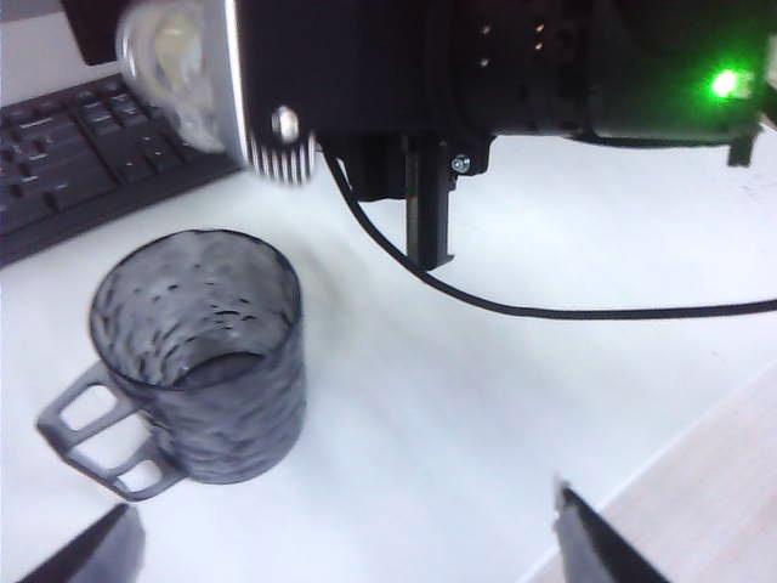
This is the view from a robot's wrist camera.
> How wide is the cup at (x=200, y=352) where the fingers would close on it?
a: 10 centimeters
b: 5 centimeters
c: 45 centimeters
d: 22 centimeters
a
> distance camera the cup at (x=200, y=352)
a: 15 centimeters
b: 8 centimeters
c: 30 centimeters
c
